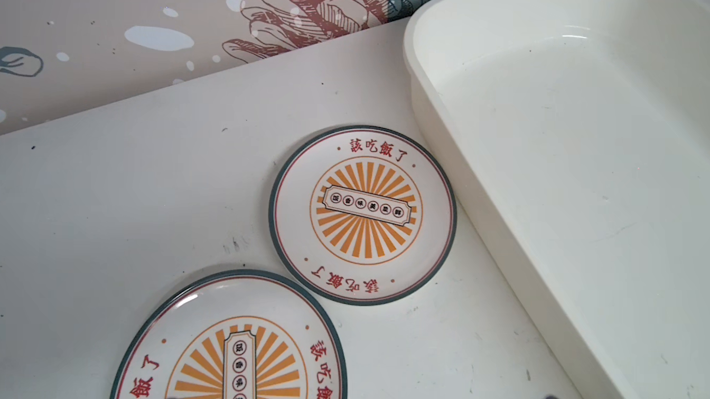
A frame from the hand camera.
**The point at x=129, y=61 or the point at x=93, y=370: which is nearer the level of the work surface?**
The point at x=93, y=370 is lower.

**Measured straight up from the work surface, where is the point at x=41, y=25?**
Its height is 85 millimetres.

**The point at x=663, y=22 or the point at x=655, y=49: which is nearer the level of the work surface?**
It's the point at x=655, y=49.

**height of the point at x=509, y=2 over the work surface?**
Its height is 64 millimetres.

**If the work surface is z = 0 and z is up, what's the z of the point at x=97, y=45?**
It's 55 millimetres up.

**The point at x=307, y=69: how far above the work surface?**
Its height is 0 millimetres.

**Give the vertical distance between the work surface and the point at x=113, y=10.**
Its height is 83 millimetres.

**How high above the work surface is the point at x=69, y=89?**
Its height is 20 millimetres.

